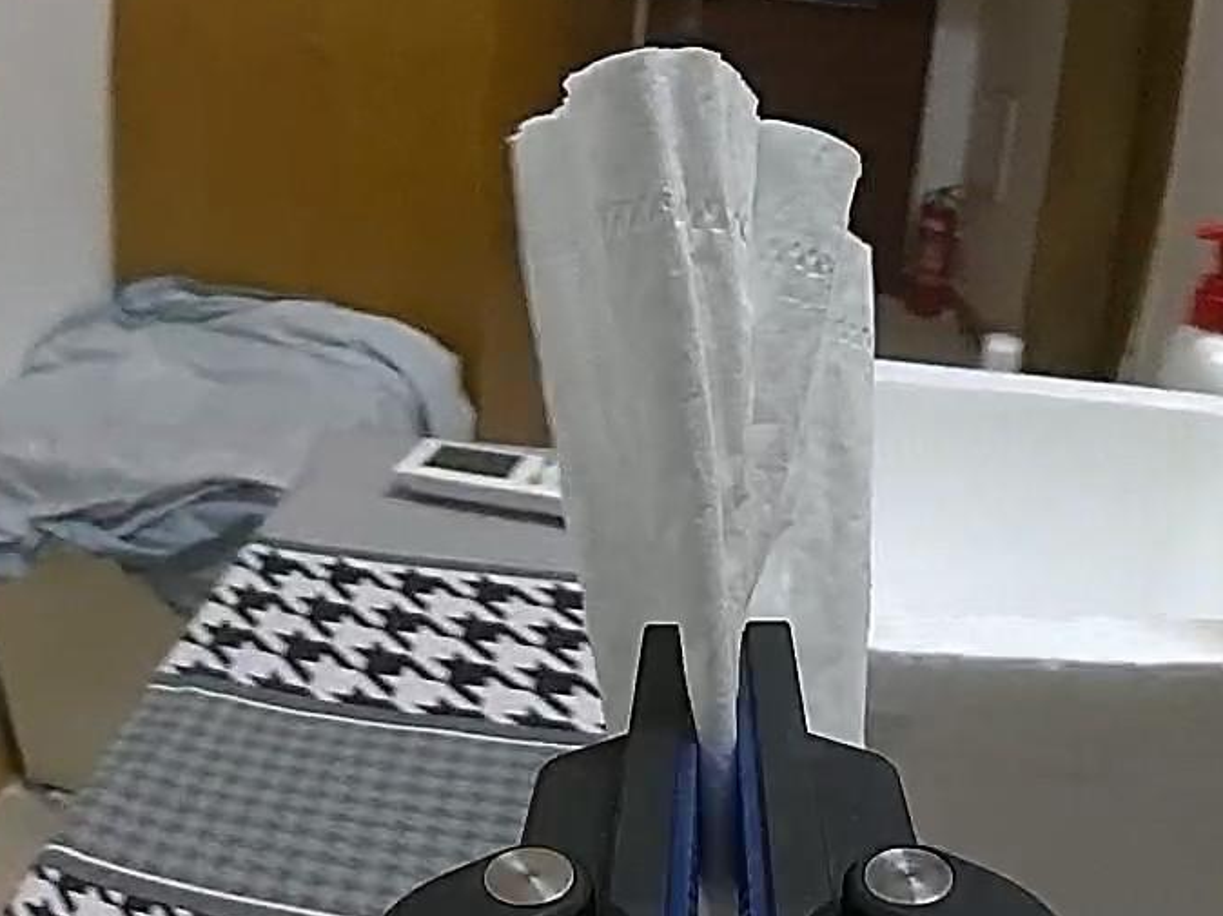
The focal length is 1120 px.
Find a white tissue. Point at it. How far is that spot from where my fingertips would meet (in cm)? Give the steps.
Where the fingertips would meet: pixel (708, 658), depth: about 13.1 cm
White tissue: pixel (697, 271), depth: about 10.9 cm
Ahead = object depth - fingertip depth = 10.9 - 13.1 = -2.2 cm
Right of the fingertips: about -0.1 cm
Down from the fingertips: about -4.4 cm
Straight-line distance = sqrt(ahead^2 + right^2 + down^2) = sqrt((-2.2)^2 + (-0.1)^2 + (-4.4)^2) = 4.9 cm
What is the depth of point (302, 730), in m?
0.397
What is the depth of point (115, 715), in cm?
117.9
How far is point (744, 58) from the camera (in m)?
3.928
